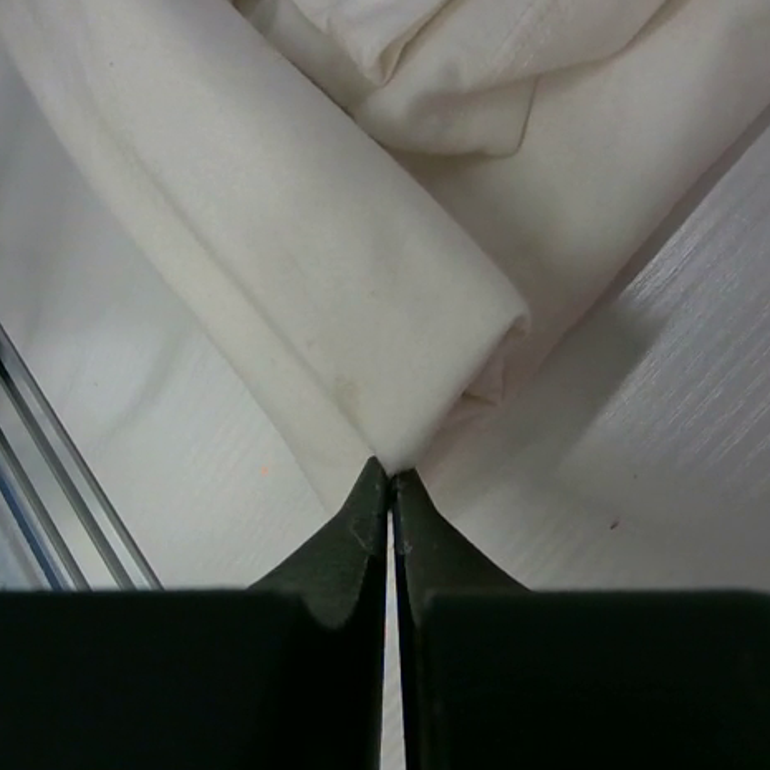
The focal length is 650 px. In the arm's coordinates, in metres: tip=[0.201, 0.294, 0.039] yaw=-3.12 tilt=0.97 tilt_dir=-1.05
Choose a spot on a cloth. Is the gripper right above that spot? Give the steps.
Cloth: pixel (385, 293)
Going straight down, the gripper lands at: (453, 458)
Offset right in the picture ≈ 0.008 m, after correcting for the viewing angle (in raw pixels, the point is left of the landing spot)
Offset up in the picture ≈ 0.041 m
Picture right, in the arm's axes = (cos(yaw), sin(yaw)) = (cos(-3.12), sin(-3.12)) = (-1.000, -0.022)
Picture up, in the arm's axes = (-sin(yaw), cos(yaw)) = (0.022, -1.000)
Move = offset right × picture right + offset up × picture up = 0.008 × (-1.000, -0.022) + 0.041 × (0.022, -1.000) = (-0.007, -0.041) m
Target = tip + move = (0.201, 0.294) + (-0.007, -0.041) = (0.194, 0.253) m
Length of the move = √((-0.007)² + (-0.041)²) = 0.042 m
Lined up (within 0.02 m)? 0.042 ≥ 0.02, so no
